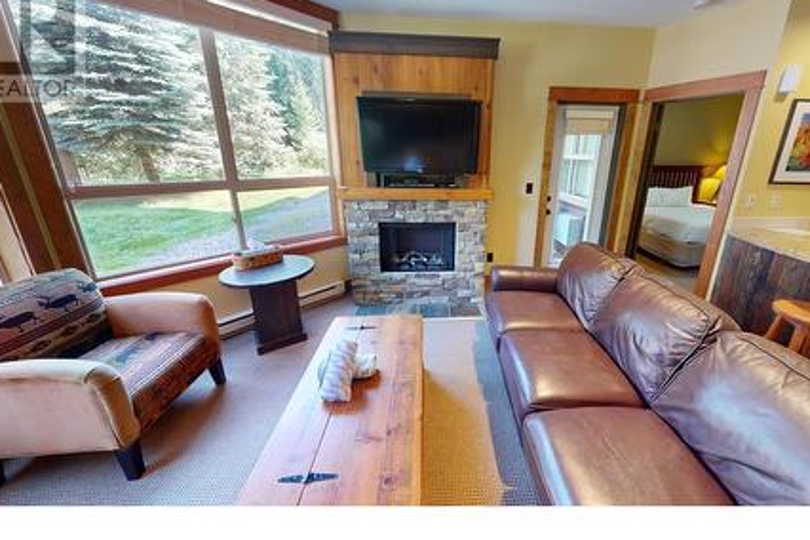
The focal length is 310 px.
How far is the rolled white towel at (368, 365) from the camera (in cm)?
142.9
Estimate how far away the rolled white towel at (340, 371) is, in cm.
131.4
